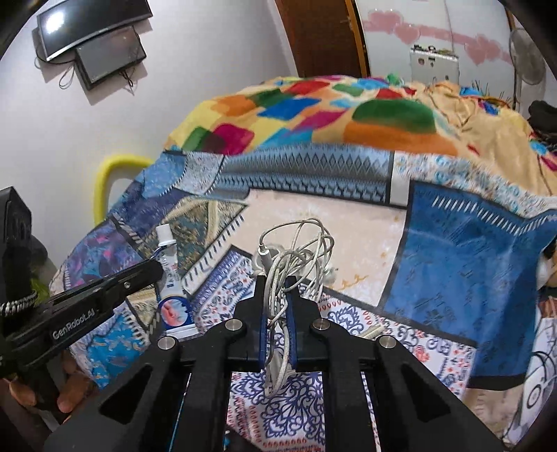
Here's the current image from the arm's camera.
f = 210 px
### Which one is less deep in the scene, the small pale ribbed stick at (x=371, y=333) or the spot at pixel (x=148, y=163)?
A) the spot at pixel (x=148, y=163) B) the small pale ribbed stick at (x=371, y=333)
B

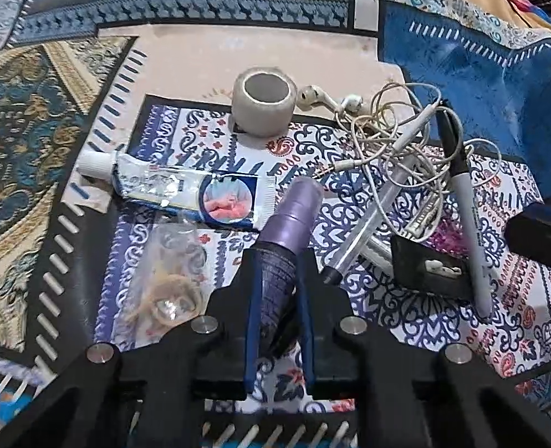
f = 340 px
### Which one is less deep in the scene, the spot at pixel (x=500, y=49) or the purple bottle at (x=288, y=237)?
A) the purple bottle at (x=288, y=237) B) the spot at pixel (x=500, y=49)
A

